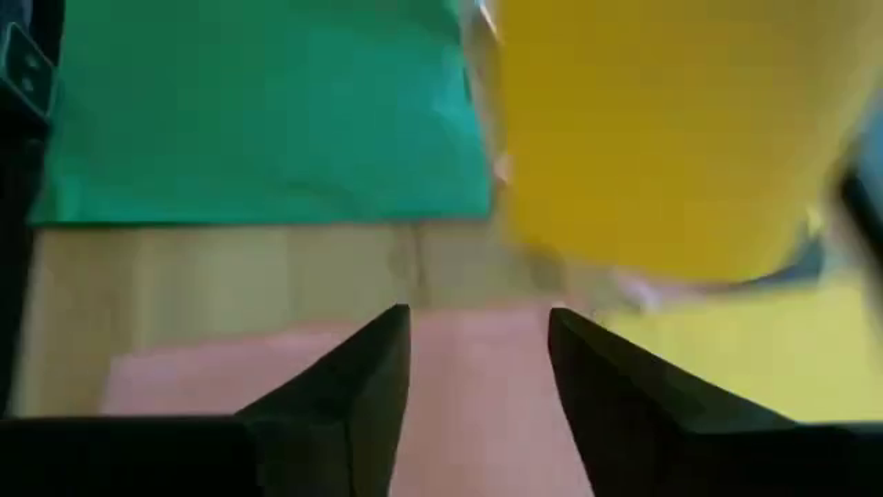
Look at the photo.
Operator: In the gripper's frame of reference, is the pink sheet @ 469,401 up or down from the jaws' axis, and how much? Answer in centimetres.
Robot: 14.6 centimeters down.
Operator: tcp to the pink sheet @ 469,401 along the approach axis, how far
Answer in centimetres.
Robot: About 15.1 centimeters.
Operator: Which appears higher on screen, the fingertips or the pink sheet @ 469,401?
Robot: The fingertips.
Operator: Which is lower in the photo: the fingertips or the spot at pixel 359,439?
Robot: The spot at pixel 359,439.
